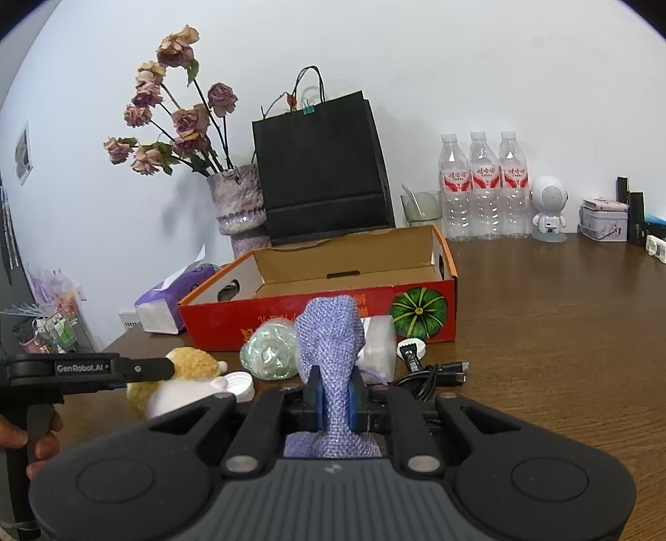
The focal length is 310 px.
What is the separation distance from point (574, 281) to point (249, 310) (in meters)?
0.44

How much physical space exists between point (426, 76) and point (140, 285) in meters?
1.17

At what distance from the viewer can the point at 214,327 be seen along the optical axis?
1.167 feet

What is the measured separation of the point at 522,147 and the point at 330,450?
0.68 m

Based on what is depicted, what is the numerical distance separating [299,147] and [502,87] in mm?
452

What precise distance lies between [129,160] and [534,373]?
1189mm

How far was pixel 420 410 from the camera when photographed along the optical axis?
0.09 m

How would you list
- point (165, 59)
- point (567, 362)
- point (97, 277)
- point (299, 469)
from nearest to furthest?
point (299, 469) < point (567, 362) < point (165, 59) < point (97, 277)

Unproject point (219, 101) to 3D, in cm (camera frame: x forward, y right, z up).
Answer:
(48.0, -22.2, 38.3)

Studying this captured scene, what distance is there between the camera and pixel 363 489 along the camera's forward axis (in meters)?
0.05

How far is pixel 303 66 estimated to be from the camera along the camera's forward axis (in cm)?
55.9

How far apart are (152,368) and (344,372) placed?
0.547 feet

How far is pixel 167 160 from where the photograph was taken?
0.57 meters

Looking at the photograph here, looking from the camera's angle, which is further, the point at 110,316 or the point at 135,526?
the point at 110,316

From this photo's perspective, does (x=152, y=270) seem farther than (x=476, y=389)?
Yes

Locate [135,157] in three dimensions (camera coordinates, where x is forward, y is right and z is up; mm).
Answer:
(519, -431, 307)

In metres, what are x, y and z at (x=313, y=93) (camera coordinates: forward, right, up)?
(0.586, -0.046, 0.466)

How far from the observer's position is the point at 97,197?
3.082 feet

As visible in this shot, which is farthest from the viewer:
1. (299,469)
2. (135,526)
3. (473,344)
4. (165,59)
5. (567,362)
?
(165,59)

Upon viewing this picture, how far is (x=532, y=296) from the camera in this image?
0.34 m

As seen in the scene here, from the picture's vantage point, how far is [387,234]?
1.595ft

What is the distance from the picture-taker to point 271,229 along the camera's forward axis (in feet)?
2.10

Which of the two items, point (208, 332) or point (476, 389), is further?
point (208, 332)
